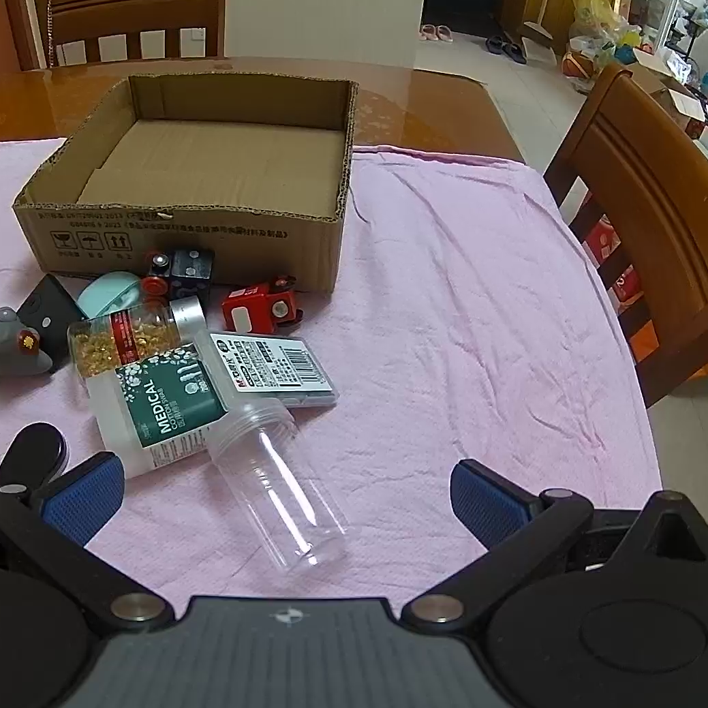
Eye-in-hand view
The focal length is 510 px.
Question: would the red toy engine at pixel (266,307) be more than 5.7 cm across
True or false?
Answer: False.

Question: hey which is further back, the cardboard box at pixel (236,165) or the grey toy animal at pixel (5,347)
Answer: The cardboard box.

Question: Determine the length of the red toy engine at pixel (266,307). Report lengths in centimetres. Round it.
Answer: 5 cm.

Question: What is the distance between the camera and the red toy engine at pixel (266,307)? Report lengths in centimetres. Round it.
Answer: 33 cm.

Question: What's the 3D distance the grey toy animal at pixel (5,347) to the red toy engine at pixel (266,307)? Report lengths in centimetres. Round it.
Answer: 18 cm.

